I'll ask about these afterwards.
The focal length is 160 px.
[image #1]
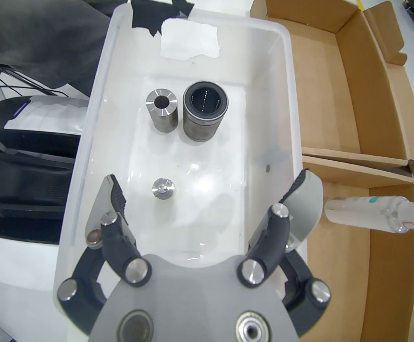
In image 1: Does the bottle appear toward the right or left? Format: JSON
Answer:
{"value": "right"}
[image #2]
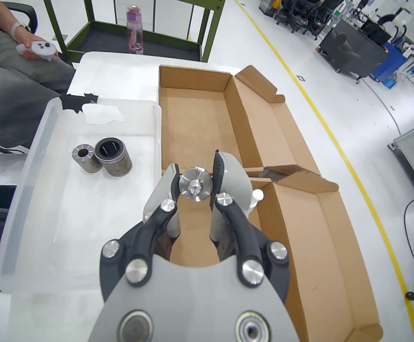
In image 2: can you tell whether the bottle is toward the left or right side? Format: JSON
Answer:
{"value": "left"}
